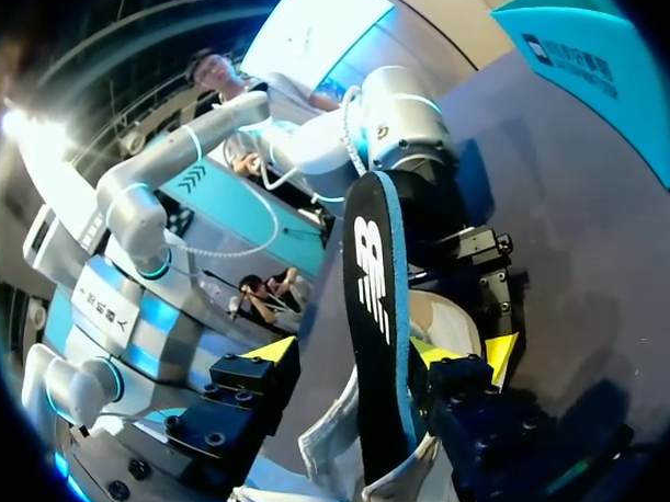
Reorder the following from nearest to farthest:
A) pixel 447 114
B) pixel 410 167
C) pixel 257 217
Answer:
pixel 410 167, pixel 447 114, pixel 257 217

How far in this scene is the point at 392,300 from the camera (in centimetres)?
8.8

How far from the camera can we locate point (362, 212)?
0.113 m

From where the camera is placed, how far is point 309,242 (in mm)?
2712

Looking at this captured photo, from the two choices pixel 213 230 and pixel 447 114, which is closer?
pixel 447 114

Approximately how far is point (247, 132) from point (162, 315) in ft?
1.756

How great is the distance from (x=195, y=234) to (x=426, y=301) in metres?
2.531

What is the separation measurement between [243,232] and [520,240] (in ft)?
8.100

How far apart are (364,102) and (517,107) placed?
25.5 cm

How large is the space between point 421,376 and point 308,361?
0.357m

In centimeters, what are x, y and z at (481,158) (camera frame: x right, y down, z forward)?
(20.8, -13.6, 26.4)

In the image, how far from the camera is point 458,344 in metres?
0.109

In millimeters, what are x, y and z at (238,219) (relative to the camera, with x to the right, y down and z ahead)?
(-1051, -339, 2345)

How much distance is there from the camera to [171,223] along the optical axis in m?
3.302

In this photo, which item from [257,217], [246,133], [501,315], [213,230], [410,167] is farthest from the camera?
[257,217]

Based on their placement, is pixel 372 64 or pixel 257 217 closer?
pixel 372 64

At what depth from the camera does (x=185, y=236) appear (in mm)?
2088

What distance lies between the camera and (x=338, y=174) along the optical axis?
0.288 meters

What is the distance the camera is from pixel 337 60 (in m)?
1.174

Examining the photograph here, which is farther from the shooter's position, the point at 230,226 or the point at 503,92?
the point at 230,226

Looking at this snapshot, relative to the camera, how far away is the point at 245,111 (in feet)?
1.536

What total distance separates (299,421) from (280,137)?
0.536 m

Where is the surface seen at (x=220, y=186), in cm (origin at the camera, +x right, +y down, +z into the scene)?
(-130.3, -72.5, 233.0)
